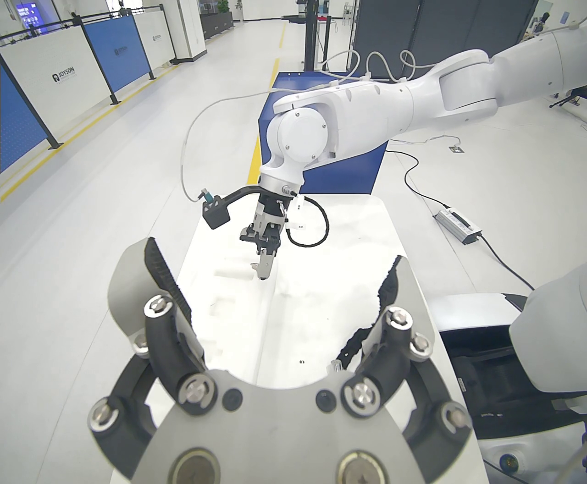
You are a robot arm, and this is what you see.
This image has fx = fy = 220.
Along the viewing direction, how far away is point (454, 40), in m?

approx. 2.999 meters

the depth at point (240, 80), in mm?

approx. 3770 millimeters

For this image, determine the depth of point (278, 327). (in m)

approx. 0.469 meters

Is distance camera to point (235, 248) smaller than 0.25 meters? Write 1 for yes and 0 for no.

0

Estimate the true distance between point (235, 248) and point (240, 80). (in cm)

approx. 435.6 centimeters

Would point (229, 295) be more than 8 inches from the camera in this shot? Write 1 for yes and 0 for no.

1

